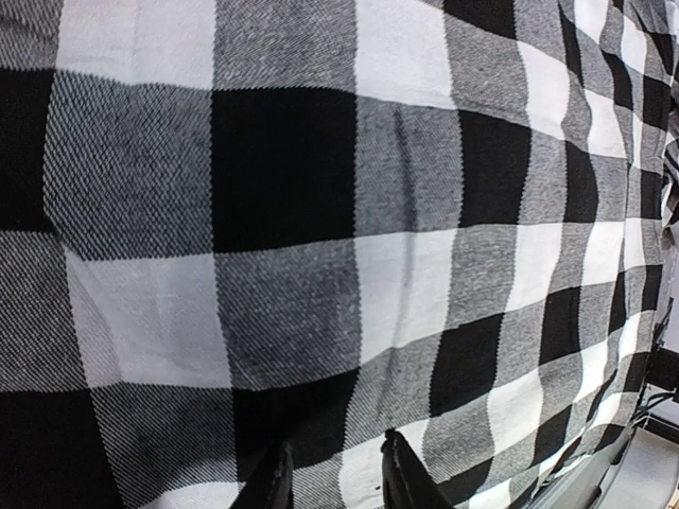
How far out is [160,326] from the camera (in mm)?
78

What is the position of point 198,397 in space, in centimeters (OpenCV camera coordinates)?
(-3.4, 3.7, 8.6)

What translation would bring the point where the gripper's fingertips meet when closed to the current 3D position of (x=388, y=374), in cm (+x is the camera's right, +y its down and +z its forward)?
(1.7, -1.4, 2.4)

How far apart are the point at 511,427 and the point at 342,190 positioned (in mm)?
150

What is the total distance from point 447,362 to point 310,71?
0.112 metres

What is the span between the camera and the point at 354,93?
0.294ft

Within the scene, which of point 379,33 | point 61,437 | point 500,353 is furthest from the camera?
point 500,353

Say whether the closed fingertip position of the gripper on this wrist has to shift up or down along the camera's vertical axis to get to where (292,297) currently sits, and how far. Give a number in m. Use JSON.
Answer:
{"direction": "up", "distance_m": 0.043}

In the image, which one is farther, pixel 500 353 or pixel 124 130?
pixel 500 353

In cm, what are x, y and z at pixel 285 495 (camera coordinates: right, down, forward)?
(-1.1, 5.9, 7.6)

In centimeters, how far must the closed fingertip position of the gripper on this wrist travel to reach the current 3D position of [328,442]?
1.8

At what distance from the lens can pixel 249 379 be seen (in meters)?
0.092

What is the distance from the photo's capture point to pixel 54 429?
0.061m

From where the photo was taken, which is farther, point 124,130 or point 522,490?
point 522,490

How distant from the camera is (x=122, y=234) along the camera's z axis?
6.9 centimetres

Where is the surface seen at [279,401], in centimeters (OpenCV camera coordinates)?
(-1.4, 4.1, 9.8)

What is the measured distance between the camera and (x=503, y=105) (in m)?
0.117

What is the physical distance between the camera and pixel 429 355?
0.410 ft

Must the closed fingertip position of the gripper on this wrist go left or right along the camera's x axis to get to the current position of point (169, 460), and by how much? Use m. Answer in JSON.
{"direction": "left", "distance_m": 0.047}

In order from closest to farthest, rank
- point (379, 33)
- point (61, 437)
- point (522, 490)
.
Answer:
point (61, 437)
point (379, 33)
point (522, 490)

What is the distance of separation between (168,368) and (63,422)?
0.031 m

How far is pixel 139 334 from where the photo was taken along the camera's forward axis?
0.076m

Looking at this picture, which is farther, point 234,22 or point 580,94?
point 580,94

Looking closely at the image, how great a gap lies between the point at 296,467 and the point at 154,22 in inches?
5.10

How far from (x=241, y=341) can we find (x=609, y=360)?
0.253 metres

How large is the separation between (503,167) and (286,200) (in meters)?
0.084

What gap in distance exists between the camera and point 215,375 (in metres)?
0.087
